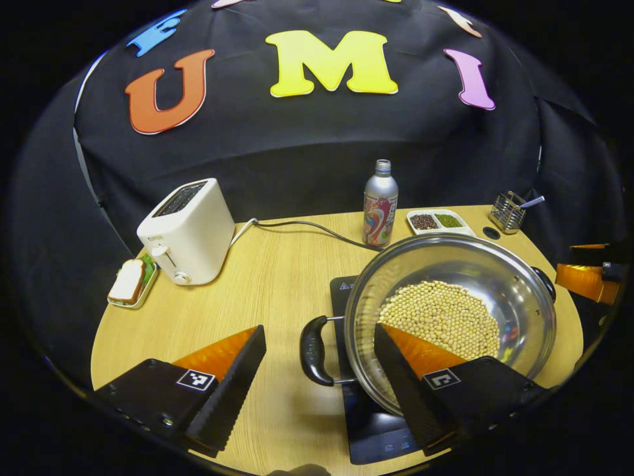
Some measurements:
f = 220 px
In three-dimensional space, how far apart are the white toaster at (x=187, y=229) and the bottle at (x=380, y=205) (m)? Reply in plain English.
About 0.324 m.
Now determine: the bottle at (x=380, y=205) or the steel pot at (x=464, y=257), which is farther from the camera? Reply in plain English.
It's the bottle.
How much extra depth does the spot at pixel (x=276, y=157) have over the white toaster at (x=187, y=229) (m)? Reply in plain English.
Close to 0.220 m.
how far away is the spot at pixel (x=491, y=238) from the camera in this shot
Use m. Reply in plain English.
Depth: 0.380 m.
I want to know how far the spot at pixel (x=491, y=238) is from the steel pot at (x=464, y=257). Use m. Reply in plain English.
0.266 m or so.
